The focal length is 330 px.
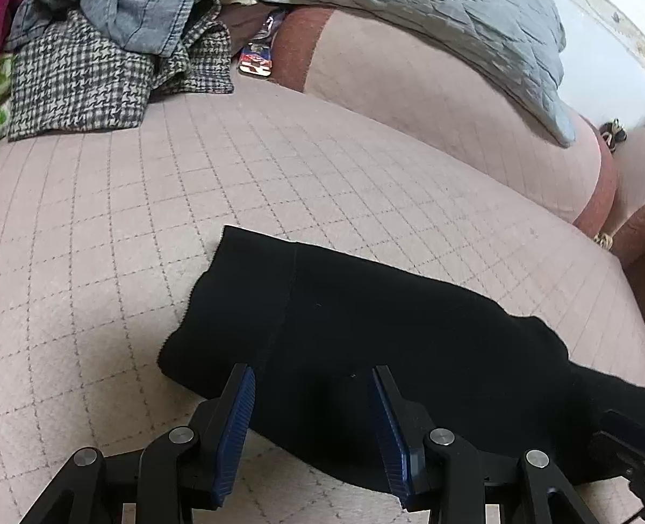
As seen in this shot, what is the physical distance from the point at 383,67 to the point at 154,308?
544mm

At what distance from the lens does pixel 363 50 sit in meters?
0.507

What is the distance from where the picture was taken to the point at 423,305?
0.196 m

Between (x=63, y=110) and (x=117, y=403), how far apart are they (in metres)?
0.346

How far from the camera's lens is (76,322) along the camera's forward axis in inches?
6.12

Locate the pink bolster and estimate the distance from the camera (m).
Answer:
[449,106], 0.520 m

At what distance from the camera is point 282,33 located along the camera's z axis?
52.9cm

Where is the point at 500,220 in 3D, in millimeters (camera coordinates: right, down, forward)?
(246, -62, 409)

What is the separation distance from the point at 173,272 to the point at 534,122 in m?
0.639

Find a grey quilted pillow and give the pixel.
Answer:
(422, 14)

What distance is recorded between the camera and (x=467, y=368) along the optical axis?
184mm

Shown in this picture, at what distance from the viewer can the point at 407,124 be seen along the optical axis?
558 millimetres

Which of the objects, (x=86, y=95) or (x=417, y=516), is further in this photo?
(x=86, y=95)

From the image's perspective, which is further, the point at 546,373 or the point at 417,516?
the point at 546,373

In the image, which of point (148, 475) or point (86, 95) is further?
point (86, 95)

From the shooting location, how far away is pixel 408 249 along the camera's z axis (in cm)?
30.1

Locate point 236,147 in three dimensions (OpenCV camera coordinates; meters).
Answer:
(-0.092, -0.126, 0.338)

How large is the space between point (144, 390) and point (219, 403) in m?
0.090

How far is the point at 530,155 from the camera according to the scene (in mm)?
520
